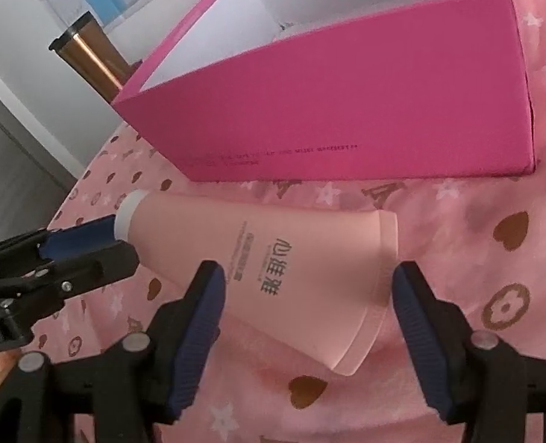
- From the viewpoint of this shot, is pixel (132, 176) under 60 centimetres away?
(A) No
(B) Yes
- (B)
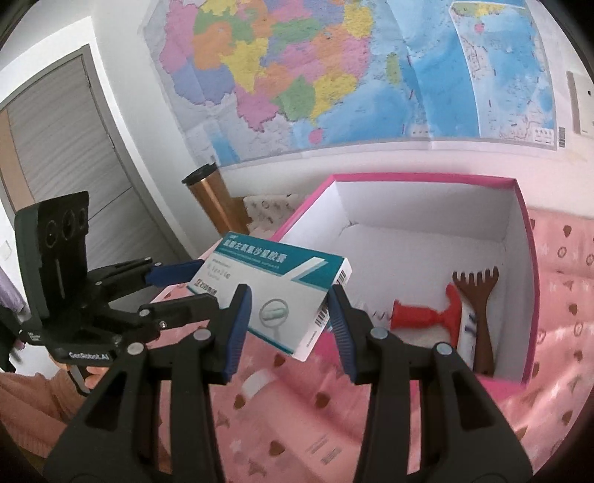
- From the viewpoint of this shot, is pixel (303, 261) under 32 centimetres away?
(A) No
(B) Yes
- (B)
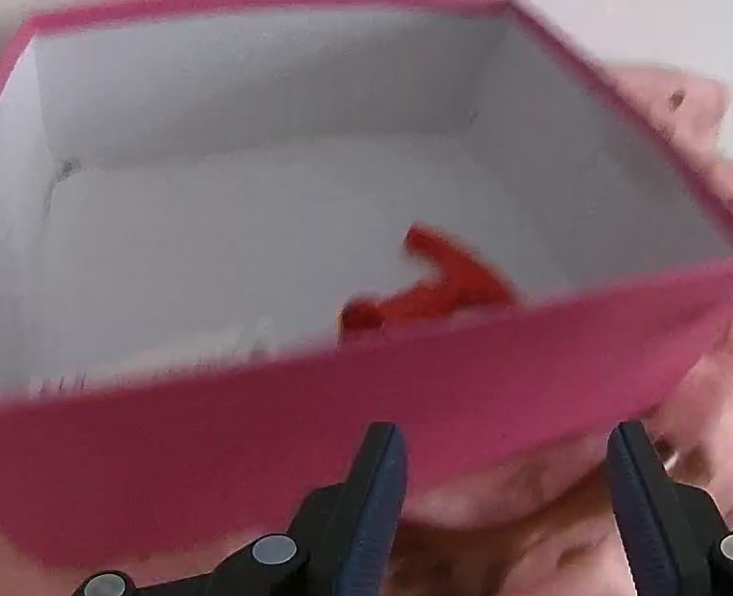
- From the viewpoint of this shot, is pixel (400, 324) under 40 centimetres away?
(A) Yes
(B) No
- (A)
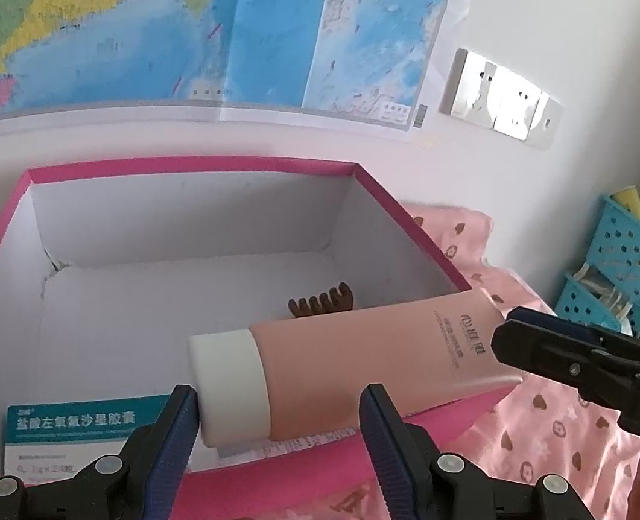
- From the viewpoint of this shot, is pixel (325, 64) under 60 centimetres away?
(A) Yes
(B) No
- (A)
